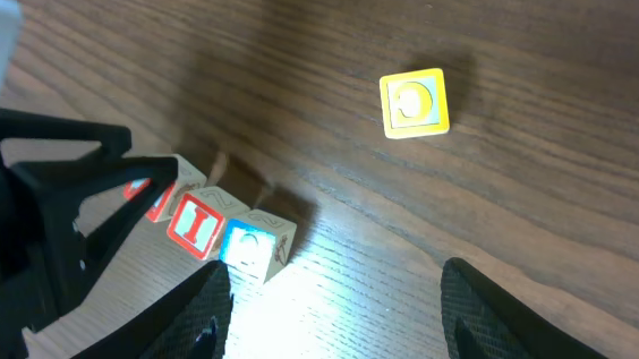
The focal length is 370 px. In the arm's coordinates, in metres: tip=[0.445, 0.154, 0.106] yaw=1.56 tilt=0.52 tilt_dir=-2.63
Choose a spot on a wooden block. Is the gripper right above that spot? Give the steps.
Wooden block: at (260, 233)
Spot straight below the gripper: (388, 219)
Gap right in the image ≈ -0.063 m
Gap up in the image ≈ -0.006 m
Image right, in the arm's axes = (cos(yaw), sin(yaw)) = (cos(1.56), sin(1.56)) = (0.011, 1.000)
Image up, in the arm's axes = (-sin(yaw), cos(yaw)) = (-1.000, 0.011)
Move = gap right × image right + gap up × image up = -0.063 × (0.011, 1.000) + (-0.006) × (-1.000, 0.011) = (0.005, -0.063) m
Goal = tip + move = (0.445, 0.154) + (0.005, -0.063) = (0.450, 0.091) m
Length of the move = √(0.005² + (-0.063)²) = 0.063 m
Lined up (within 0.02 m)? 0.063 ≥ 0.02, so no
